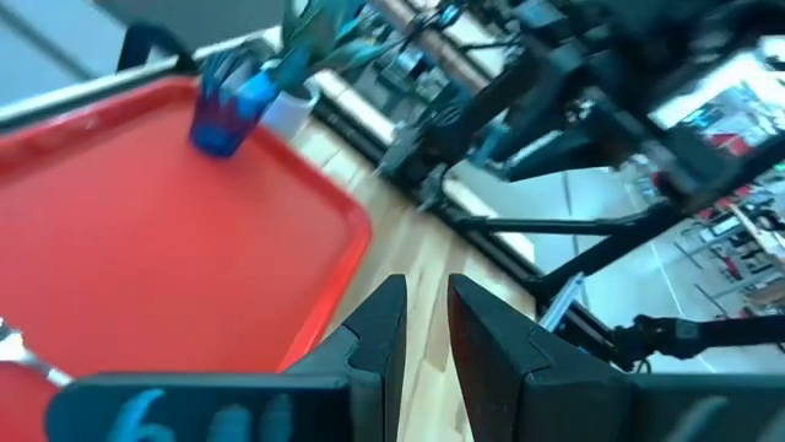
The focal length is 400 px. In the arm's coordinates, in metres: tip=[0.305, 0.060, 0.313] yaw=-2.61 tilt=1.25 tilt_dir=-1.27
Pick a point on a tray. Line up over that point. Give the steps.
Tray: pixel (180, 257)
Spot straight below the gripper: below the picture
Gap right in the picture ≈ -0.071 m
Gap up in the picture ≈ 0.219 m
Picture right, in the arm's axes = (cos(yaw), sin(yaw)) = (cos(-2.61), sin(-2.61)) = (-0.862, -0.507)
Picture up, in the arm's axes = (-sin(yaw), cos(yaw)) = (0.507, -0.862)
Move = gap right * picture right + gap up * picture up = -0.071 * (-0.862, -0.507) + 0.219 * (0.507, -0.862) = (0.172, -0.153) m
New position = tip + move = (0.305, 0.060) + (0.172, -0.153) = (0.477, -0.093) m
Distance to move = sqrt(0.172^2 + (-0.153)^2) = 0.230 m
Already lined up (within 0.02 m)? 0.230 >= 0.02, so no
